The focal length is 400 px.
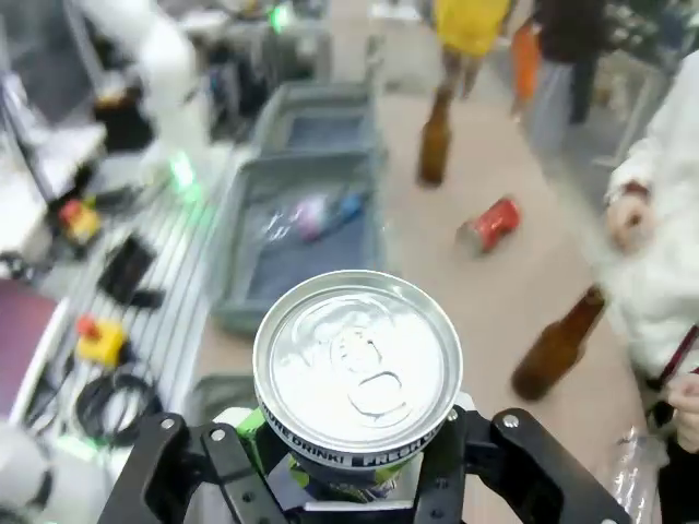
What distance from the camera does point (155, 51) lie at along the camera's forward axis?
27.00 inches

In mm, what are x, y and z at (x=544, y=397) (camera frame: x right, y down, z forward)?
(244, 162, 441)

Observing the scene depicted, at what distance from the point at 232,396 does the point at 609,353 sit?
20.03 inches

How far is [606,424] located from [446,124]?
52.3 centimetres

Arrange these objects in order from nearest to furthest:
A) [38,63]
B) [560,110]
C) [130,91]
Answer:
[560,110], [130,91], [38,63]

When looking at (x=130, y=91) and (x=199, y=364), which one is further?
(x=130, y=91)

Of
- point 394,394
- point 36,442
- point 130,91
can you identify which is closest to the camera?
point 394,394

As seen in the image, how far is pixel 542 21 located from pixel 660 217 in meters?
1.589

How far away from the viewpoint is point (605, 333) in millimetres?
500

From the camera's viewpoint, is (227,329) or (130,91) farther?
(130,91)

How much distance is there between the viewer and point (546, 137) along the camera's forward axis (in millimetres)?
1806

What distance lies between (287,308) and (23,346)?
0.737 m

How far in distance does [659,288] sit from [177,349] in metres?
0.799

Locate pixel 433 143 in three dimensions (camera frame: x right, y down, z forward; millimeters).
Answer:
(141, -217, 649)

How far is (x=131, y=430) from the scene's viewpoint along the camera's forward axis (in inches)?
20.31

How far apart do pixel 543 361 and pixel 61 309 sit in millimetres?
830

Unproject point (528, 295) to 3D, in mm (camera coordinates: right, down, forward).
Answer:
(264, 38, 549)

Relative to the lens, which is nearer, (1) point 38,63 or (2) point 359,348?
(2) point 359,348

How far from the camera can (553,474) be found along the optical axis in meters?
0.077

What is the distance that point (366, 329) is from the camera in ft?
0.357

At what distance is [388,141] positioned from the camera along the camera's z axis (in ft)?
2.729

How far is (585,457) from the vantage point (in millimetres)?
384

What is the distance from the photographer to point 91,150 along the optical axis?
3.128ft
